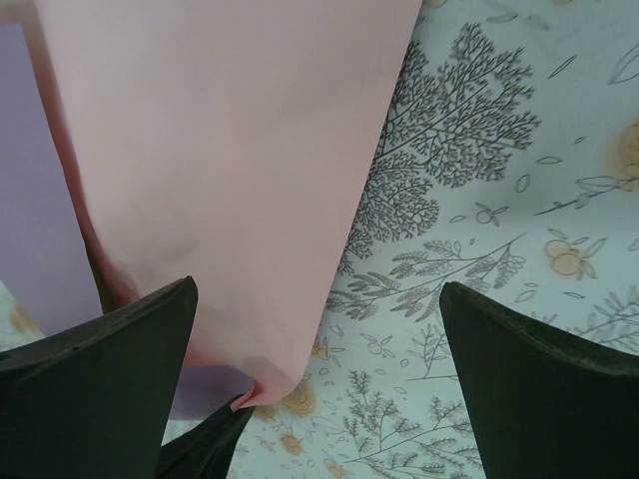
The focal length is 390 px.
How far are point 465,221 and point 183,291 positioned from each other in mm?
118

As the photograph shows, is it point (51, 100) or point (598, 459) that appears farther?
point (51, 100)

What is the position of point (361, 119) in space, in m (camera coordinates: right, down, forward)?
(0.018, -0.052, 0.173)

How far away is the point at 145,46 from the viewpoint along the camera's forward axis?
0.699ft

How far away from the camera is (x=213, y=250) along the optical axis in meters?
0.250

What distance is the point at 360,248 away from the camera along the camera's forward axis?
20.0 centimetres

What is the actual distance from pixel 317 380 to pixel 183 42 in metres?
0.212

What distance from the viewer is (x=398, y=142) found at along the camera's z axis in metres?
0.170

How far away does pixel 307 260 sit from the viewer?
218 mm

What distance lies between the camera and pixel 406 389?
22.1cm

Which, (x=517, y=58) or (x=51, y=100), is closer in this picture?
(x=517, y=58)

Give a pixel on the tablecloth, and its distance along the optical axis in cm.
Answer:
[499,180], 15.6 cm

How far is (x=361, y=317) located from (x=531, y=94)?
0.134m

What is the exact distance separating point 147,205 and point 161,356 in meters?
0.169

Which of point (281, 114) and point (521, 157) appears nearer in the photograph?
point (521, 157)

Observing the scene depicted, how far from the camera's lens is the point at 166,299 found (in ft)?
0.398

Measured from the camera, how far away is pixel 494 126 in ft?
0.491

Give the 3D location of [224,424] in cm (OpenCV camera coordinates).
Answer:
(-6.4, 12.3, 25.6)
